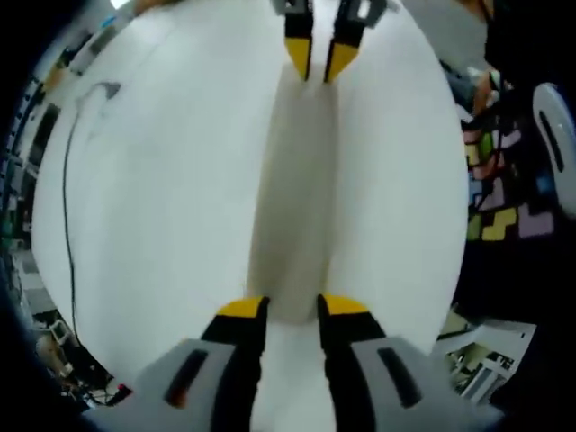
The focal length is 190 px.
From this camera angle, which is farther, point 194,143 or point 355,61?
point 355,61

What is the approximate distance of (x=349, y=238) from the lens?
0.159m

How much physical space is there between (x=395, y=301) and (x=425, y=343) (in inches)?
3.88

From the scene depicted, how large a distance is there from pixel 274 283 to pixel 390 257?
0.111m

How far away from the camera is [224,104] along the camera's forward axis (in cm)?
16.7

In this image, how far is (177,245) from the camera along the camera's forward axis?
0.497ft

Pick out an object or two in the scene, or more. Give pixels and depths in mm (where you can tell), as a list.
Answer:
- white table (161, 197): 155 mm
- black cable (65, 179)

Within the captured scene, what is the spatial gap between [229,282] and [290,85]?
0.191 metres

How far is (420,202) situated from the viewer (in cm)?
16.6

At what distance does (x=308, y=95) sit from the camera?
5.76 inches

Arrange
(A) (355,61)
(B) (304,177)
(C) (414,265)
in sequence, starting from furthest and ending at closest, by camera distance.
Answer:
(A) (355,61)
(C) (414,265)
(B) (304,177)

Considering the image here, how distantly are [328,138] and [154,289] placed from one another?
0.222 metres

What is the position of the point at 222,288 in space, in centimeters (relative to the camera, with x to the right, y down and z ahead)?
(-6.3, 6.5, 15.0)

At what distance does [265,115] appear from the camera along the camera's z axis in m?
0.167

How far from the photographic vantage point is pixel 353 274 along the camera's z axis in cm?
15.6

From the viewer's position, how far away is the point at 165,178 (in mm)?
157

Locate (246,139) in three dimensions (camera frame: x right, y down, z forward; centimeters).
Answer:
(-4.4, -7.0, 16.4)

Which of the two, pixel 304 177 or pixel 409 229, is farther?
pixel 409 229
